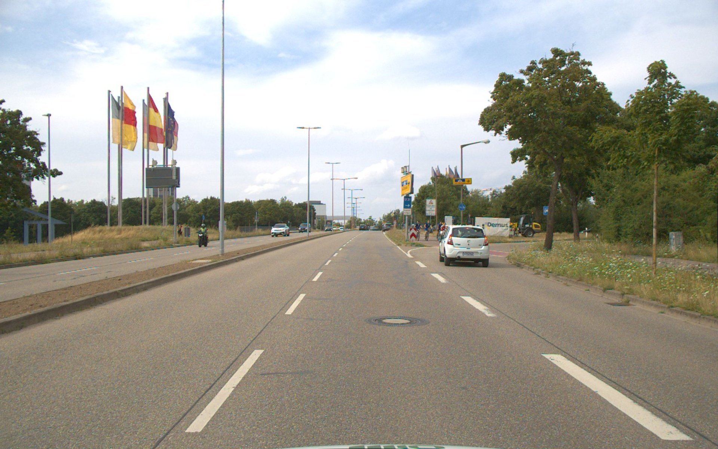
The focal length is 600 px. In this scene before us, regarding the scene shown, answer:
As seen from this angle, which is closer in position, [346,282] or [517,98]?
[346,282]

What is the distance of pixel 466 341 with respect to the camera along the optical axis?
805 cm

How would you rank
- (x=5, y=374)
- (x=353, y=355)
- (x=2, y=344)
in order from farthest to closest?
(x=2, y=344) > (x=353, y=355) > (x=5, y=374)

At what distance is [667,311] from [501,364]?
6021 mm

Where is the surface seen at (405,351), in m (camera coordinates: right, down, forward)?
(0.50, 1.51, 7.31)

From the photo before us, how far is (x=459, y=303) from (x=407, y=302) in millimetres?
1054

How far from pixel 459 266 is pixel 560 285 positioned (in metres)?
7.08

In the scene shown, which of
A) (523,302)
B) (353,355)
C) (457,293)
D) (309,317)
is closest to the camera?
(353,355)

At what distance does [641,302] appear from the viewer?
1239cm

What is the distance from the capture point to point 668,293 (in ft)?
38.3

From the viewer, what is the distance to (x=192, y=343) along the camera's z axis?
7801 mm

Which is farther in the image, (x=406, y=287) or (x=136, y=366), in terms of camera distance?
(x=406, y=287)

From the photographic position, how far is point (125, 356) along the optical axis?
22.7 feet

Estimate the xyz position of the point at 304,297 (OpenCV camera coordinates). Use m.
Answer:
(-1.27, 1.54, 12.78)

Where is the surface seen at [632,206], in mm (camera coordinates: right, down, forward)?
(14791, -769, 33319)

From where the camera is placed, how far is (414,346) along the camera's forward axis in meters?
7.58

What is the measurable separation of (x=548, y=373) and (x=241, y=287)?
966cm

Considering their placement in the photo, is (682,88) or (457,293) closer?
(457,293)

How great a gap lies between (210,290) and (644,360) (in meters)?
9.66

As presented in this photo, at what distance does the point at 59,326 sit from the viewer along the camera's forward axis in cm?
885

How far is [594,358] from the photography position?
702 cm

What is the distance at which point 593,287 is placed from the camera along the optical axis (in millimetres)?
15002

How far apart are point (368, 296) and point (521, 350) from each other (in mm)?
5804
